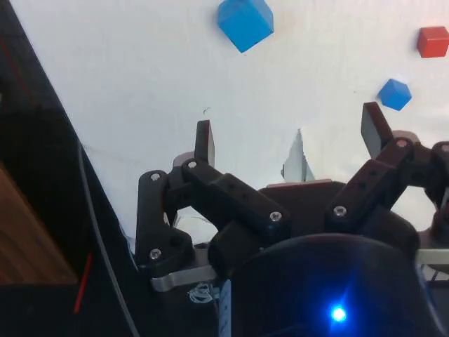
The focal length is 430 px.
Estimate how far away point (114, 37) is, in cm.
58.5
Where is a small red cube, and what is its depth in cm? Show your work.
Location: (433, 41)
Edge pixels: (432, 27), (432, 57)
Size in pixels = 57 - 27 = 30 px
Physical size ≈ 3.8 cm
Distance = focal length * physical size / size in pixels = 430 * 3.8 / 30 = 54.5 cm
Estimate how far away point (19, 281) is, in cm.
123.5
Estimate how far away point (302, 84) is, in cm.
62.9
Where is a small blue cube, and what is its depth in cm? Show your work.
Location: (394, 95)
Edge pixels: (384, 85), (405, 105)
Size in pixels = sqrt((405 - 384)^2 + (105 - 85)^2) = 29 px
Physical size ≈ 4.2 cm
Distance = focal length * physical size / size in pixels = 430 * 4.2 / 29 = 62.3 cm
